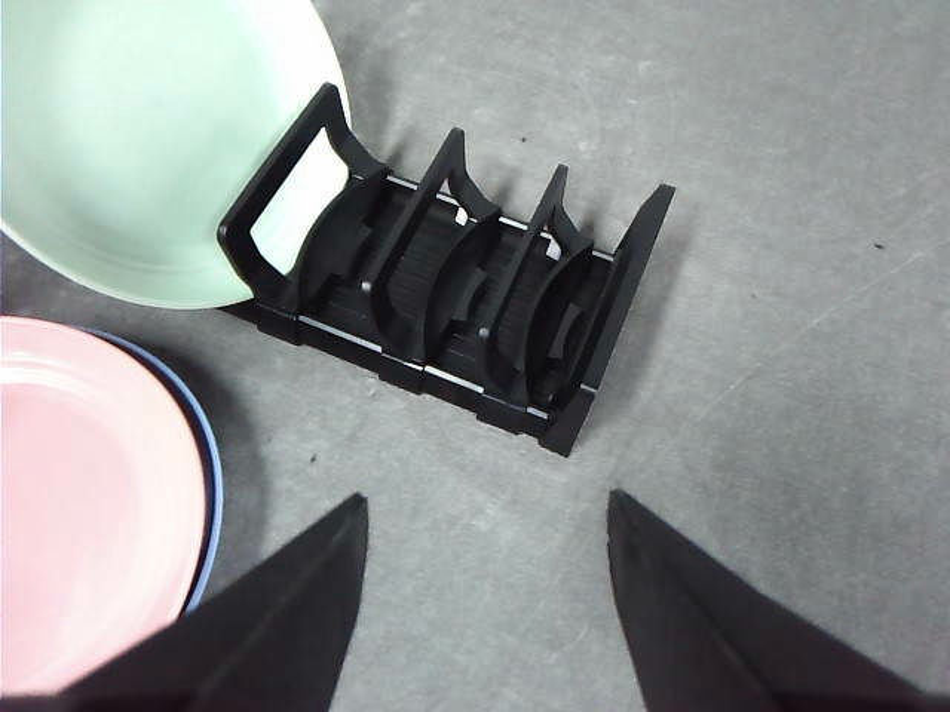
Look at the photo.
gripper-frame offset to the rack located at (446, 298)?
left 2.2 centimetres / down 2.9 centimetres / forward 23.7 centimetres

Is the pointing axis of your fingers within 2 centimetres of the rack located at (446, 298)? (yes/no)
no

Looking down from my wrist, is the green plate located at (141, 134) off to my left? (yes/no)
yes

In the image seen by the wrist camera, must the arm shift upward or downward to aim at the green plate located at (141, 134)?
up

